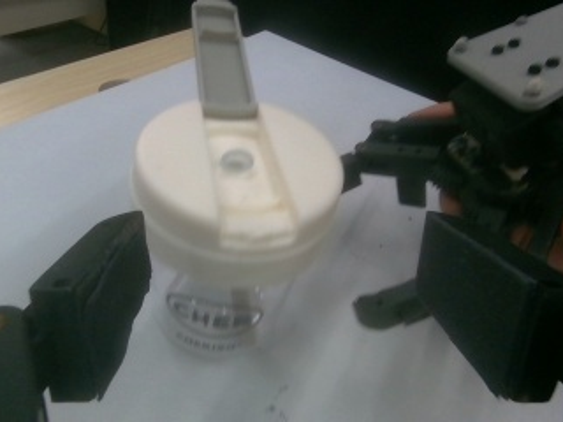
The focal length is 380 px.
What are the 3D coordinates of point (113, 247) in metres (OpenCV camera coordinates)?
(-0.035, 0.007, 0.076)

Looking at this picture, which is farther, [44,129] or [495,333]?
[44,129]

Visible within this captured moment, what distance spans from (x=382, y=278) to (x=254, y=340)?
10.5 cm

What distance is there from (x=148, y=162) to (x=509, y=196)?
0.160 meters

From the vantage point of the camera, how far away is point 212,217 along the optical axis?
11.8cm

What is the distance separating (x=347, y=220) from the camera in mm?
306

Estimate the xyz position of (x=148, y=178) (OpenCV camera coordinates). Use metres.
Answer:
(-0.044, -0.011, 0.123)

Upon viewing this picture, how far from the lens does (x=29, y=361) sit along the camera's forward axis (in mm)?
50

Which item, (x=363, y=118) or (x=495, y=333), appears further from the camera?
(x=363, y=118)

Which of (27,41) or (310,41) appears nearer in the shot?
(310,41)

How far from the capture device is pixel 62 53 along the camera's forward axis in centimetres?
164.1

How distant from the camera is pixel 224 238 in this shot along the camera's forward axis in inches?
4.71

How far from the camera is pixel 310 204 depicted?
0.426 feet

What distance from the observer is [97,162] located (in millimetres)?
289

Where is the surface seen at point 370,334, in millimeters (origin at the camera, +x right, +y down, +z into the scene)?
(53, 75, 237)

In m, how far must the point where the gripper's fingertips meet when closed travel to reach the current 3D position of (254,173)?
0.034

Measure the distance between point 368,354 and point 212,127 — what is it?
16.0cm

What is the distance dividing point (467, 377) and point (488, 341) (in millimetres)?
183

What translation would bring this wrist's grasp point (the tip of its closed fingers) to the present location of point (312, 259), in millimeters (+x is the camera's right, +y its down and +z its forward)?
(12, 10, 28)

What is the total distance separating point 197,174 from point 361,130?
0.312 m

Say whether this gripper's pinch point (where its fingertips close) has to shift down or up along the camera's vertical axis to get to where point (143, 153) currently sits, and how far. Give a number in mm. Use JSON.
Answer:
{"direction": "up", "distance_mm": 28}

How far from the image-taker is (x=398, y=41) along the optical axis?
63.2 cm

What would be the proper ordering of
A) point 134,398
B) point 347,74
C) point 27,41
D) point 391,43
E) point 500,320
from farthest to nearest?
point 27,41
point 391,43
point 347,74
point 134,398
point 500,320

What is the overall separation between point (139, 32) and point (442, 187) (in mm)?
1454

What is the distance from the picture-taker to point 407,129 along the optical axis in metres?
0.234

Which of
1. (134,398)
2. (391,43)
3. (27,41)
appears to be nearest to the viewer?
(134,398)

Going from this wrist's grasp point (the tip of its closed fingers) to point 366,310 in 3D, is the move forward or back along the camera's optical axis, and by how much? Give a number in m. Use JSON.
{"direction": "forward", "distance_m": 0.063}
